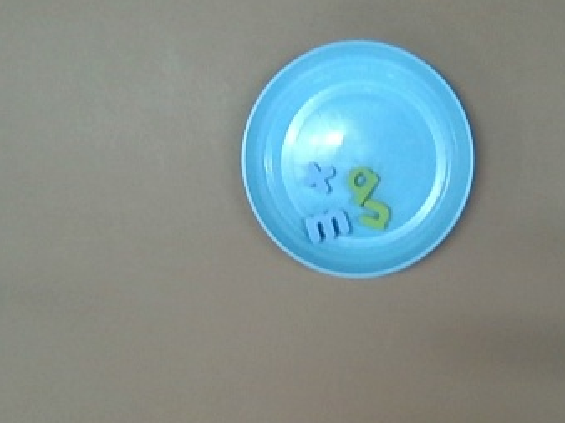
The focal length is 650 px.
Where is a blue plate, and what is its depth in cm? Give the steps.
Pixel: (358, 137)
Opposite edges: (358, 42), (358, 276)
Apparent span = 276 - 42 = 234 px
Physical span: about 19.8 cm
Depth = focal length * physical span / apparent span = 650 * 19.8 / 234 = 55.0 cm
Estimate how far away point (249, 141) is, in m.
0.560
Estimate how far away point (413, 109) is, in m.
0.559
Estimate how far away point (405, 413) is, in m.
0.618
